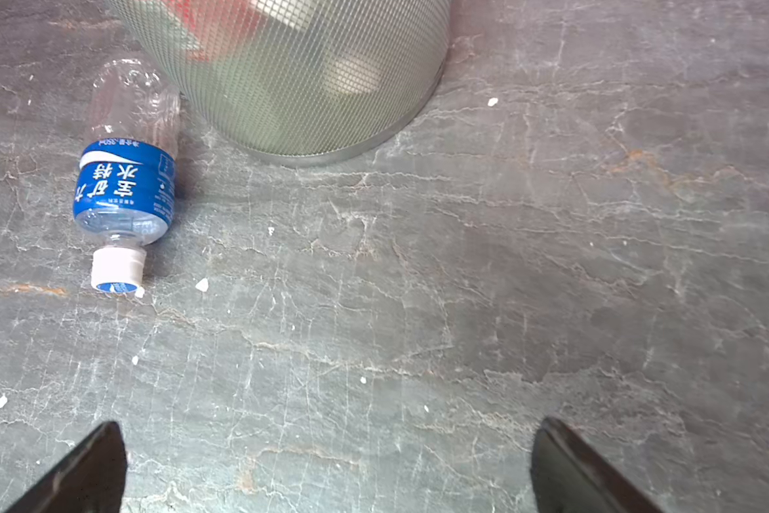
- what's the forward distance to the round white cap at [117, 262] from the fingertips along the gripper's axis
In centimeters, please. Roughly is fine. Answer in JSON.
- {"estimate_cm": 18}
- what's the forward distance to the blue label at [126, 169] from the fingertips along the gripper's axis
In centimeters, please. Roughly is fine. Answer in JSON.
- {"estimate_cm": 21}
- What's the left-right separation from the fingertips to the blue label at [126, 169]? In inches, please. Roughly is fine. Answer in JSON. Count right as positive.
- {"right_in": -5}
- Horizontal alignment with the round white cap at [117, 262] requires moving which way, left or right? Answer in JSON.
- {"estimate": "left"}
